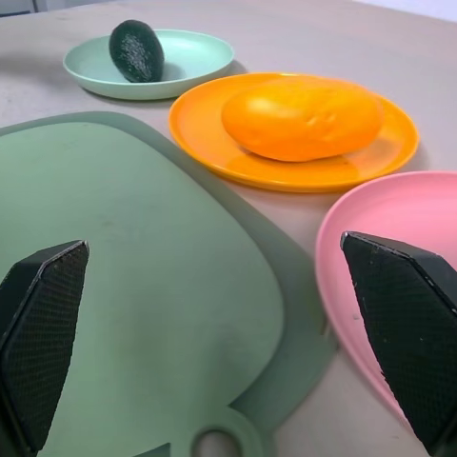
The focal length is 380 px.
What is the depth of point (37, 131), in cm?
32.9
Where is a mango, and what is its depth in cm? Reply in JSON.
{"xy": [301, 116], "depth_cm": 24.4}
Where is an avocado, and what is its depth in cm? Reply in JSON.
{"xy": [134, 49], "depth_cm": 36.9}
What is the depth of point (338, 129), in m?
0.246
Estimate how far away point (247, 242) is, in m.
0.224
